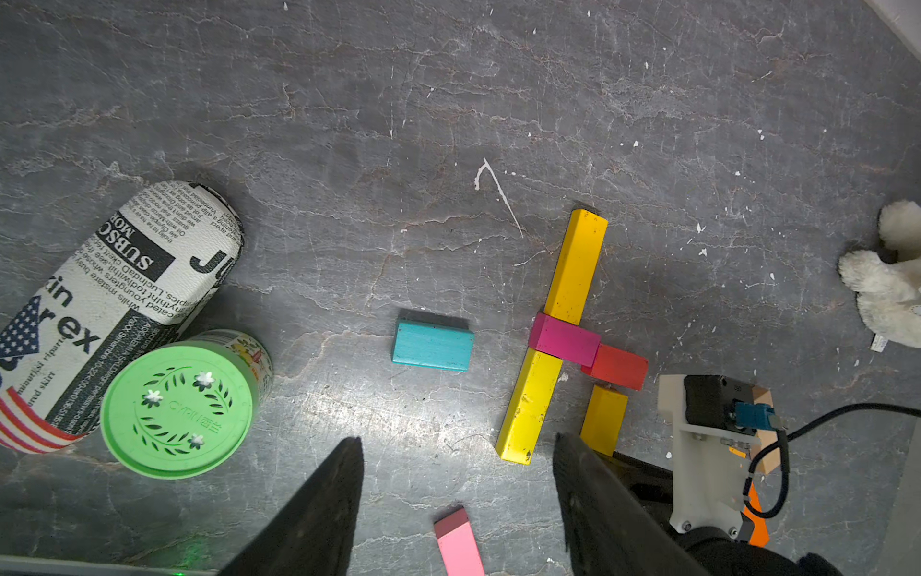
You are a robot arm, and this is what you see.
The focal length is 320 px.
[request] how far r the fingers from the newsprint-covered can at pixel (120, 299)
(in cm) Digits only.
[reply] 20.1
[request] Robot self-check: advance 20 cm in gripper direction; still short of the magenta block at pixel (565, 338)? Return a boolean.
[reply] false
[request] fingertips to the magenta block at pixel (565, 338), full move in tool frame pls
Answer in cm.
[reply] right by 9.2, down by 8.2 and forward by 16.3
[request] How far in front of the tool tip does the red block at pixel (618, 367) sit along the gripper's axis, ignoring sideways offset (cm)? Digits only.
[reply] 16.5
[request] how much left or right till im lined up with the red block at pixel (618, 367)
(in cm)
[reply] right by 14.6
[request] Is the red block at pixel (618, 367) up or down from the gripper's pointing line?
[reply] down
